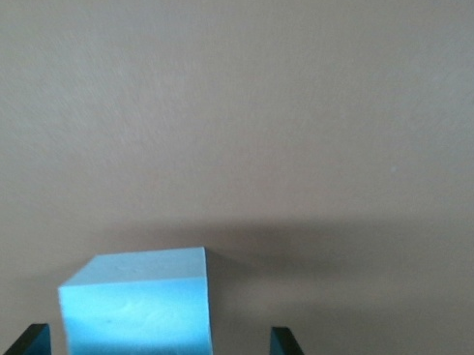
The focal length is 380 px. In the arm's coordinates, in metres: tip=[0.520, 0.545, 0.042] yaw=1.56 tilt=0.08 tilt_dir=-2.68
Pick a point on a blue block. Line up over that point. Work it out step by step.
Blue block: pixel (138, 336)
Going straight down, the gripper lands at: (163, 334)
Offset right in the image ≈ -0.008 m
Offset up in the image ≈ 0.007 m
Image right, in the arm's axes = (cos(yaw), sin(yaw)) = (cos(1.56), sin(1.56)) = (0.011, 1.000)
Image up, in the arm's axes = (-sin(yaw), cos(yaw)) = (-1.000, 0.011)
Move = offset right · image right + offset up · image up = -0.008 · (0.011, 1.000) + 0.007 · (-1.000, 0.011) = (-0.007, -0.008) m
Goal = tip + move = (0.520, 0.545) + (-0.007, -0.008) = (0.513, 0.537) m
Length of the move = √((-0.007)² + (-0.008)²) = 0.011 m
Lined up already (within 0.02 m)? 0.011 < 0.02, so yes
